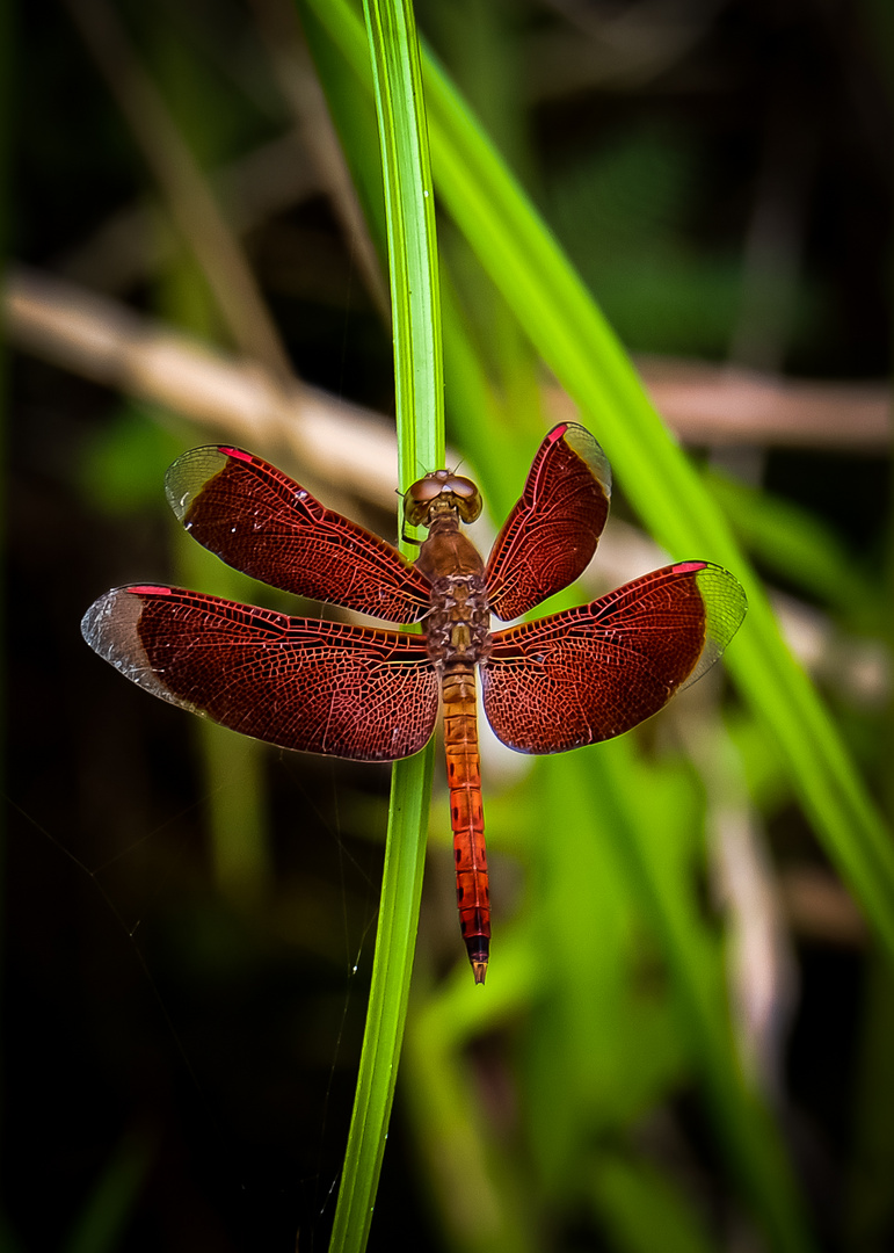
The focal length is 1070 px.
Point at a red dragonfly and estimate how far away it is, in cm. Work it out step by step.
Position in the image: (437, 593)
Endpoints: (92, 608), (727, 643)
Size in the image = √((727 - 92)² + (643 - 608)²) = 636 px
Physical size ≈ 5.9 cm
Distance from the camera = focal length · physical size / size in the image = 1070 · 5.9 / 636 = 9.9 cm
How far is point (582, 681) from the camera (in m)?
0.10
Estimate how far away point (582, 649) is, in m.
0.10
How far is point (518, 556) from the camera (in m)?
0.11
